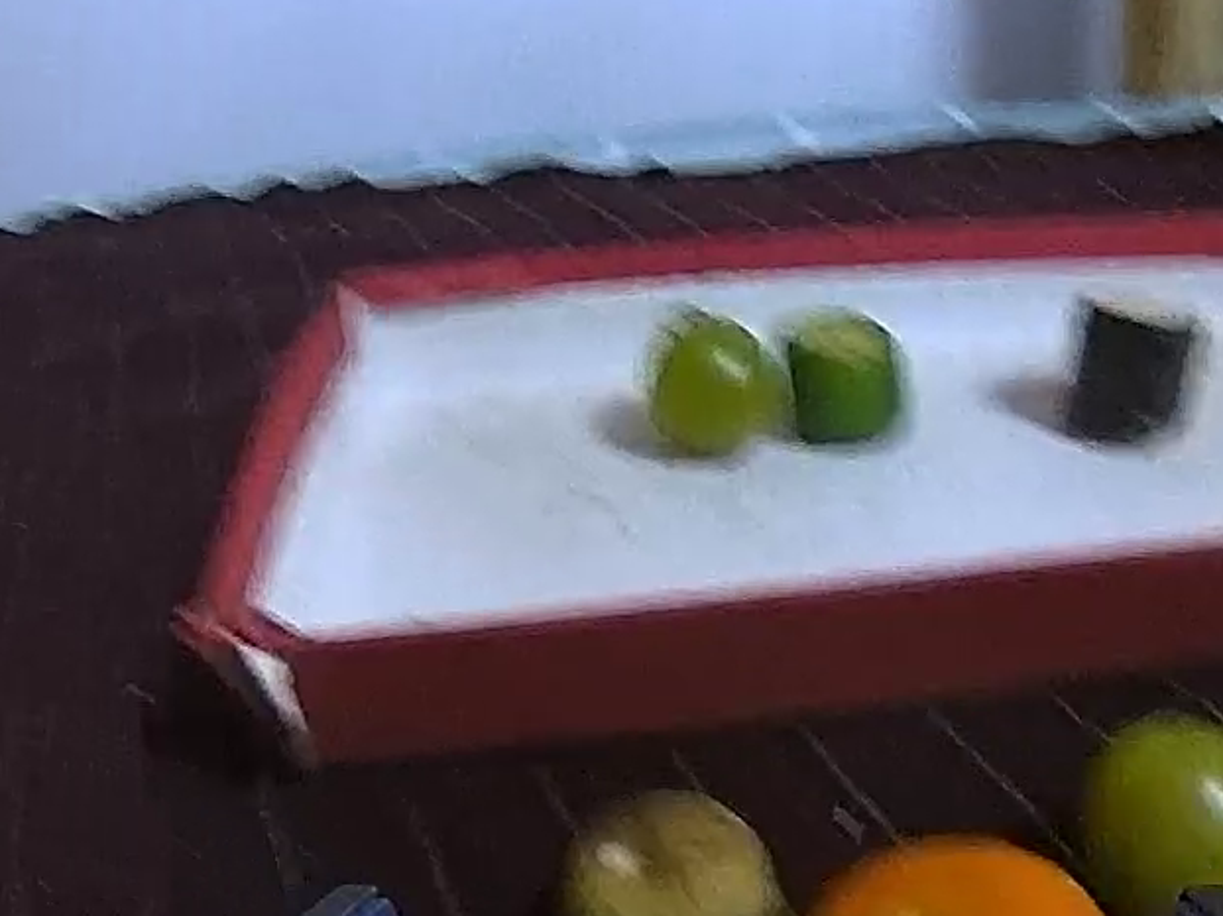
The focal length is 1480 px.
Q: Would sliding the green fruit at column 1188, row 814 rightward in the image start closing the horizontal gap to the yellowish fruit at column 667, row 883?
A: no
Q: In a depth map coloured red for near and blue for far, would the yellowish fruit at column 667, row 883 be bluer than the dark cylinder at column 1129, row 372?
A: no
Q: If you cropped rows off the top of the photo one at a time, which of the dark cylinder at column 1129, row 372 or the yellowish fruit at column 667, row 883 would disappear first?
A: the dark cylinder
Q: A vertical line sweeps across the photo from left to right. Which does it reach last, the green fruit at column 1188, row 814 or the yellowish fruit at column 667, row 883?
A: the green fruit
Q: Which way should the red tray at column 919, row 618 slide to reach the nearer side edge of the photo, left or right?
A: right
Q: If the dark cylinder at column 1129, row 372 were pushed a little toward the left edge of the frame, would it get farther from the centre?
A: no
